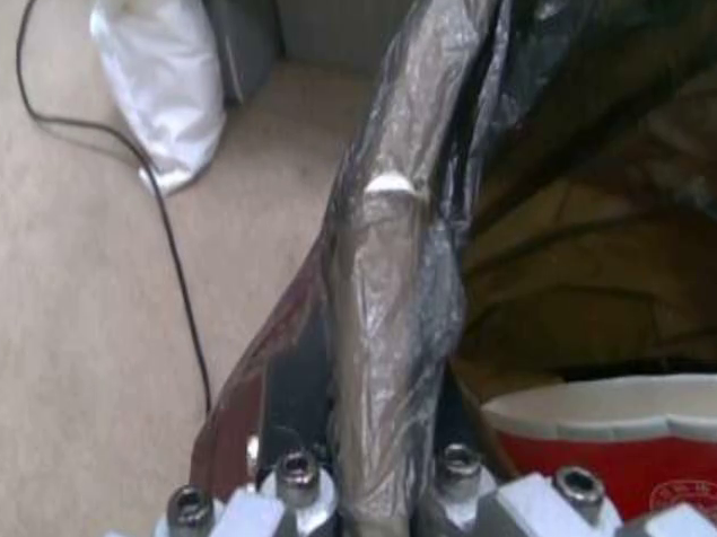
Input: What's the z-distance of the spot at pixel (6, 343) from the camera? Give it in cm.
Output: Around 61 centimeters.
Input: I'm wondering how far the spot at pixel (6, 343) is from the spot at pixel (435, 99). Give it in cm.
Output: Around 66 centimeters.
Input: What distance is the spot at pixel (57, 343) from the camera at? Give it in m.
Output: Around 0.61 meters.
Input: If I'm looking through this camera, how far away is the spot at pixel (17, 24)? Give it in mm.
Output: Around 932 millimeters.
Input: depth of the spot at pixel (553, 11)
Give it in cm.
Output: Around 14 centimeters.
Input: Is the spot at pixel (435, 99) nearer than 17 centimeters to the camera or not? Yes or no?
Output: Yes.
